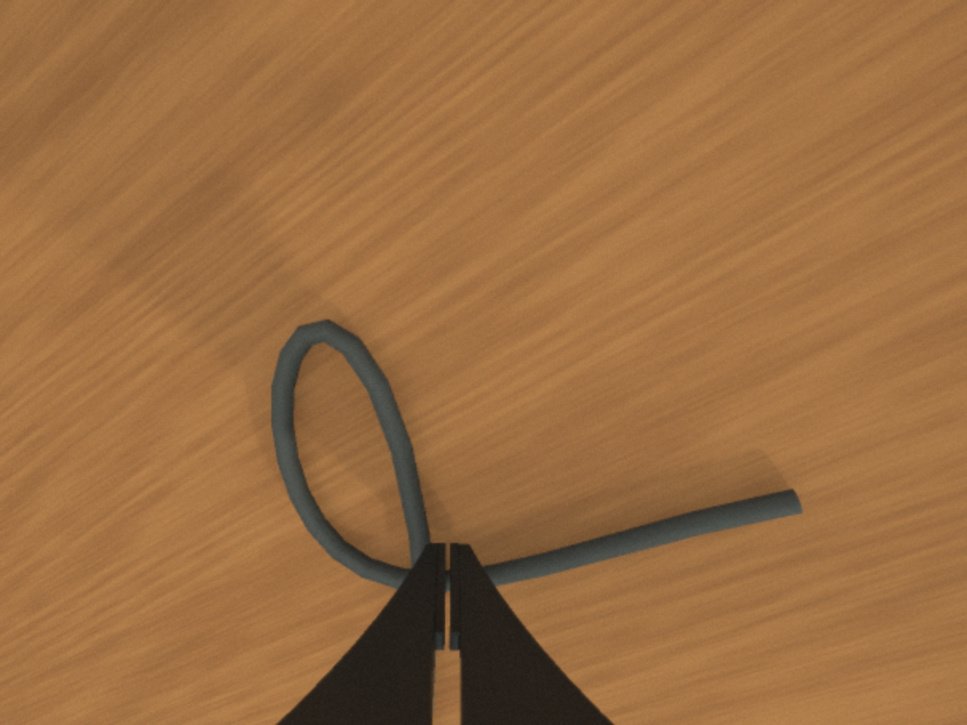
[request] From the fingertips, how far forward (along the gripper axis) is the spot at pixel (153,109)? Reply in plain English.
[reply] The spot at pixel (153,109): 2.3 cm.
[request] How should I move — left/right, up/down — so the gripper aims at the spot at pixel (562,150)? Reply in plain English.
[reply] About 2.3 cm right and 9.1 cm up.
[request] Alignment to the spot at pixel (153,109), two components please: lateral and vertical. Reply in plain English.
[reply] About 6.3 cm left and 9.9 cm up.
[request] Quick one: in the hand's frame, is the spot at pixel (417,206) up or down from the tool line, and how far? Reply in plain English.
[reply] Nudge it 8.0 cm up.
